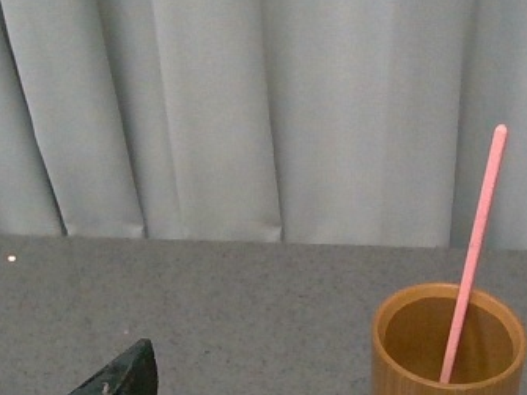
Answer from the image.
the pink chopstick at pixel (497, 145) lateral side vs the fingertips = right
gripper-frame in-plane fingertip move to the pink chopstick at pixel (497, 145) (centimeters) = 7 to the right, 7 down
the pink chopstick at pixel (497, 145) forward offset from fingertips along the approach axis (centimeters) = 25
